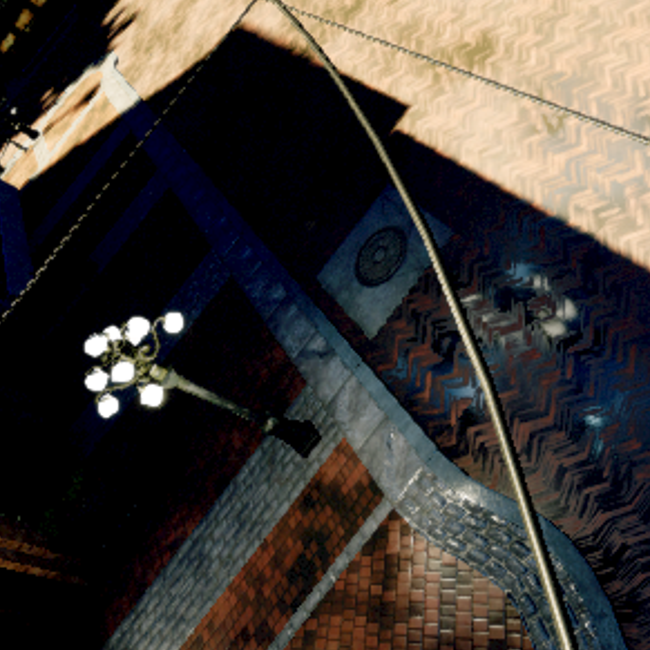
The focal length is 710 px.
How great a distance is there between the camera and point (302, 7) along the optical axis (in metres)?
17.6

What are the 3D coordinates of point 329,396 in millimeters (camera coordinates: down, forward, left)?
(945, 10910, -104)

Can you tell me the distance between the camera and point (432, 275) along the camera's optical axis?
34.8 ft

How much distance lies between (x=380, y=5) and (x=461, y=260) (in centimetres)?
771

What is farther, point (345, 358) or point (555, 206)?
point (345, 358)

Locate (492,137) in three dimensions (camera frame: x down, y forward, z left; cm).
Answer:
(-299, 1083, -267)

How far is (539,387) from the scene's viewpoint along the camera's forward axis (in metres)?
8.69

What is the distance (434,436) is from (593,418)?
2.13 metres

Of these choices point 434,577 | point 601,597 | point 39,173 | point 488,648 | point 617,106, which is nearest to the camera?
point 601,597

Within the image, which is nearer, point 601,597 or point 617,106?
point 601,597

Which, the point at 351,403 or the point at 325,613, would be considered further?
the point at 351,403

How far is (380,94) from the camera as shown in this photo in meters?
13.4

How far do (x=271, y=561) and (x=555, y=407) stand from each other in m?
4.47

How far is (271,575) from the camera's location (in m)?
10.4

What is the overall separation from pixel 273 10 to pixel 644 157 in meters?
13.3

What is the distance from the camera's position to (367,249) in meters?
11.8

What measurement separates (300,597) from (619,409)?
4.68 m

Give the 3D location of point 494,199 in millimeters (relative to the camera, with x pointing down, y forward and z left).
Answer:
(-1882, 10304, -2535)

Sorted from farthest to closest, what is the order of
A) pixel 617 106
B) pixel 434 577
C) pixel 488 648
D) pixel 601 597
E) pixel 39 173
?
pixel 39 173 → pixel 617 106 → pixel 434 577 → pixel 488 648 → pixel 601 597

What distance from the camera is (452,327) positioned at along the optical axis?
9.96 m

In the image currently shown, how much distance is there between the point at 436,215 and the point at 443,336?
6.92ft

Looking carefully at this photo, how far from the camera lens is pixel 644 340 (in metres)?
7.97

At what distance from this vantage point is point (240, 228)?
14660mm
